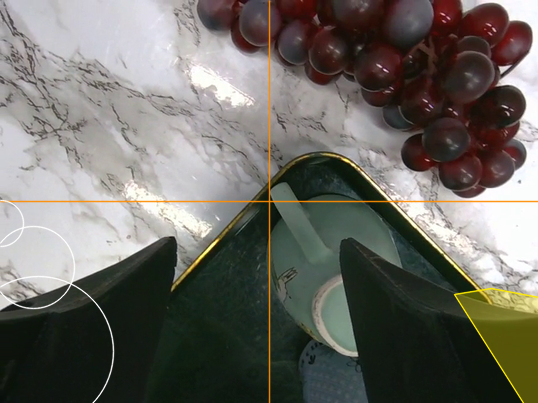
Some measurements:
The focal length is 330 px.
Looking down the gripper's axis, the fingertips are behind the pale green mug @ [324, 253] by 0.2in.
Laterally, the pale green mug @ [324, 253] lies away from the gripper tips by 1.3in to the right.
